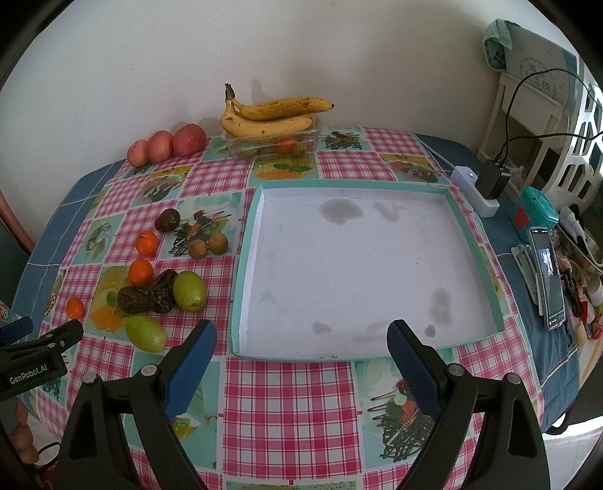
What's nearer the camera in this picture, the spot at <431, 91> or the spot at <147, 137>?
Looking at the spot at <431, 91> and the spot at <147, 137>, what sits nearer the lens is the spot at <431, 91>.
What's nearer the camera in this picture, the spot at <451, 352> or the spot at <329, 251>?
Looking at the spot at <451, 352> and the spot at <329, 251>, what sits nearer the lens is the spot at <451, 352>.
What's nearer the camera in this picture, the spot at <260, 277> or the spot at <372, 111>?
Looking at the spot at <260, 277> and the spot at <372, 111>, what sits nearer the lens is the spot at <260, 277>.
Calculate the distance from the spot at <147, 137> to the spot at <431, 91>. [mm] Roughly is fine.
The spot at <431, 91> lies at a distance from the spot at <147, 137> of about 761 millimeters.
